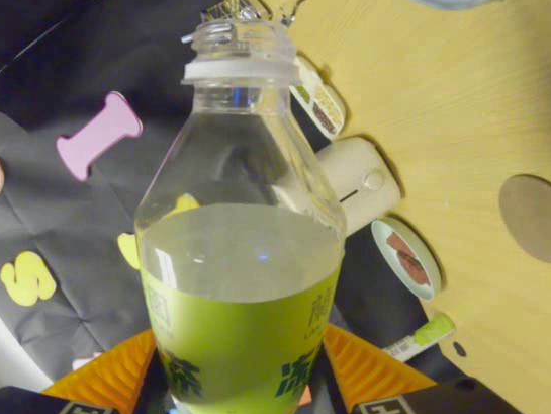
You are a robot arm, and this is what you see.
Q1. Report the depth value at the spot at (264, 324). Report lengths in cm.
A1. 8.2cm

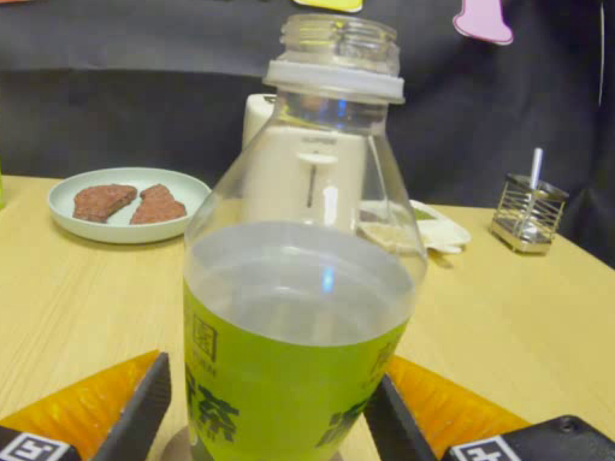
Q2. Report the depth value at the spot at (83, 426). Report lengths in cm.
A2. 8.5cm

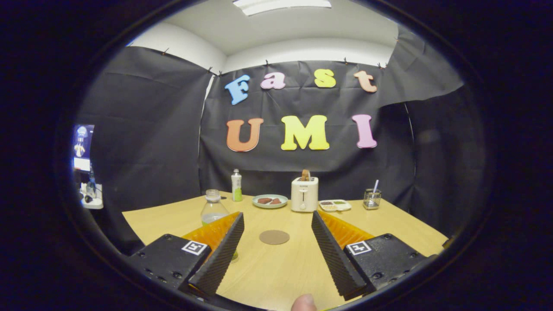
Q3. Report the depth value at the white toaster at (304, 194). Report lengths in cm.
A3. 60.6cm

